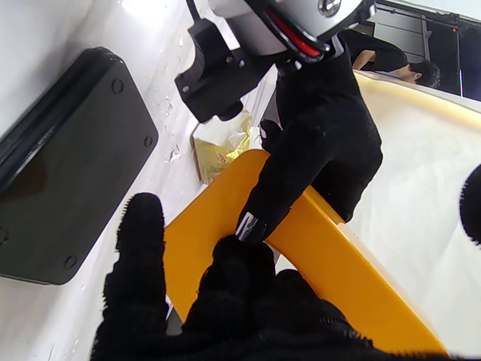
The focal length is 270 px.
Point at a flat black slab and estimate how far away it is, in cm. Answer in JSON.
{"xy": [38, 170], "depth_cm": 16.3}
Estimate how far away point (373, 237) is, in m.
0.72
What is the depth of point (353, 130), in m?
0.17
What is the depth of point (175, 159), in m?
0.38
